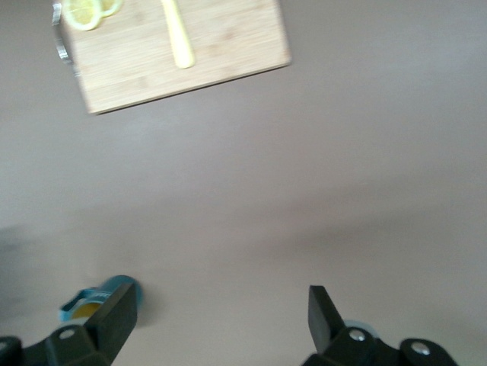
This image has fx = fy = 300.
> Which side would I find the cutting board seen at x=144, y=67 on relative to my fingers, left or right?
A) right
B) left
B
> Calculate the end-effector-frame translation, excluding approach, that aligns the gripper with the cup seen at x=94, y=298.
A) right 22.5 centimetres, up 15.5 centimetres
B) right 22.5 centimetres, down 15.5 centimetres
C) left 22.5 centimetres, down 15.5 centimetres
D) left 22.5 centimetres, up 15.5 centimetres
C
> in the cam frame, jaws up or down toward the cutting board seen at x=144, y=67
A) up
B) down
A
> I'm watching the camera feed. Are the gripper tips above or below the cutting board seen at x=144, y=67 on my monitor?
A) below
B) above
A
